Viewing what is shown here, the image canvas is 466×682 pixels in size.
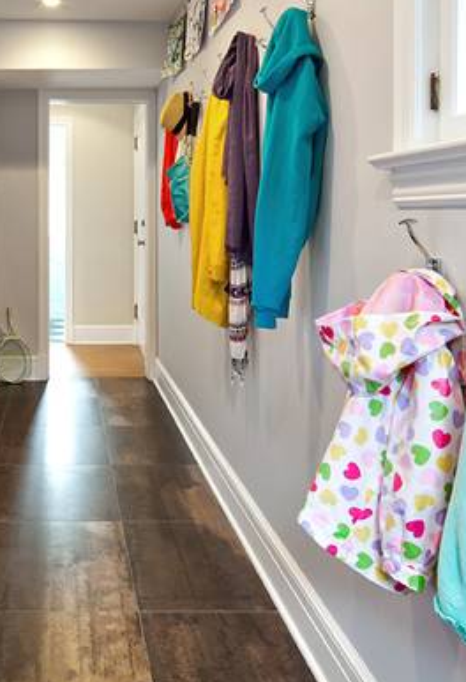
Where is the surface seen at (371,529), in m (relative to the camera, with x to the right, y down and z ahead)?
(0.24, 0.33, 1.39)

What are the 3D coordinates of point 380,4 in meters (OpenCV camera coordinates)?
(0.31, -0.72, 1.54)

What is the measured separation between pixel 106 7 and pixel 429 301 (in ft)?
11.3

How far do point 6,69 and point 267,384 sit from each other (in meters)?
2.95

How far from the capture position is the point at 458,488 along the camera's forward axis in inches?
45.4

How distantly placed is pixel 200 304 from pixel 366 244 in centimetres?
121

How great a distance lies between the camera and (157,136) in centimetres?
502

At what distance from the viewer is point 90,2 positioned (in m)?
3.89

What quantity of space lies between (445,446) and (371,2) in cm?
96

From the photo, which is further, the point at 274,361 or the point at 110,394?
the point at 110,394

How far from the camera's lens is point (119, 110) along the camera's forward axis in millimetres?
6517

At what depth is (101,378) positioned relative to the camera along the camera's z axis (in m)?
5.35

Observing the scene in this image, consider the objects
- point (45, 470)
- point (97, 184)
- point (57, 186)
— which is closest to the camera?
point (45, 470)

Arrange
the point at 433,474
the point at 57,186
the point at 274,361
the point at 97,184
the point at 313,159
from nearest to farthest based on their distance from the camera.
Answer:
the point at 433,474
the point at 313,159
the point at 274,361
the point at 97,184
the point at 57,186

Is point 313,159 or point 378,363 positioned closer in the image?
point 378,363

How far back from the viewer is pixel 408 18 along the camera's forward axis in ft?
4.62

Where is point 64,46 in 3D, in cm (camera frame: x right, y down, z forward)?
(-104, -181, 430)

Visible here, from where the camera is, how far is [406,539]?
1.31 m

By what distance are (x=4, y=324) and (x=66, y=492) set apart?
2.42m

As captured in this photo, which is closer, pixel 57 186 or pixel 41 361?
pixel 41 361

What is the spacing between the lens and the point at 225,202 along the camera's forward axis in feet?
8.38

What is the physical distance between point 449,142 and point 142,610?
1646 millimetres

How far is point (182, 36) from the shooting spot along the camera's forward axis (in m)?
3.84
